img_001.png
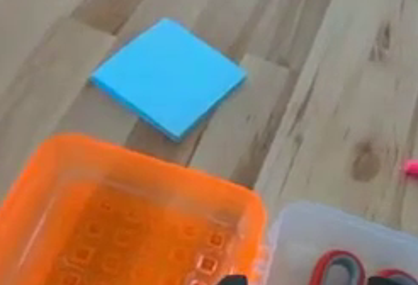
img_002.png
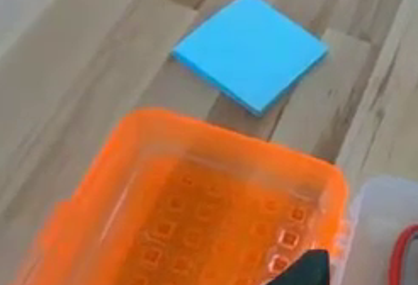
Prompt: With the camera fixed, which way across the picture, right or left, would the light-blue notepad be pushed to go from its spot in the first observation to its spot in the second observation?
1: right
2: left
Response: 1

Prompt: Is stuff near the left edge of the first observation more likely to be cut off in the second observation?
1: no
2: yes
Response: 1

